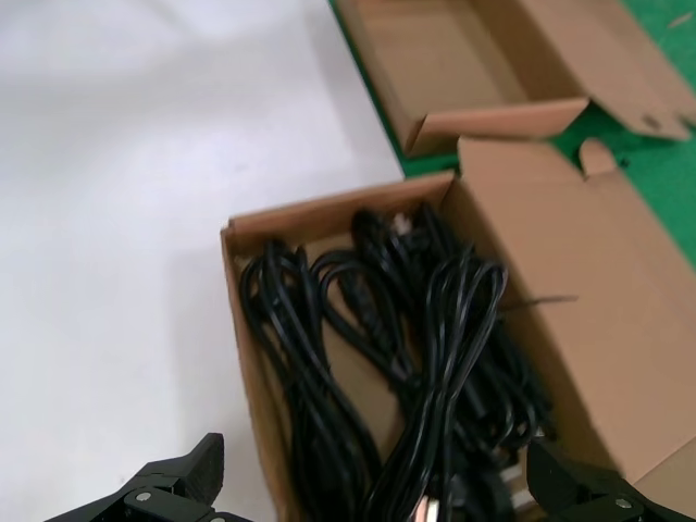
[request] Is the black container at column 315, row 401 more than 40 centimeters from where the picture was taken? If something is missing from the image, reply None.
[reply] None
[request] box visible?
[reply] Yes
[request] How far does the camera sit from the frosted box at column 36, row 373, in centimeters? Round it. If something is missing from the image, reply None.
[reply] None
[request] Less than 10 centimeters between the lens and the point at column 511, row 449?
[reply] No
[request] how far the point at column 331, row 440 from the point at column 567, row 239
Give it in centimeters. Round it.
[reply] 25
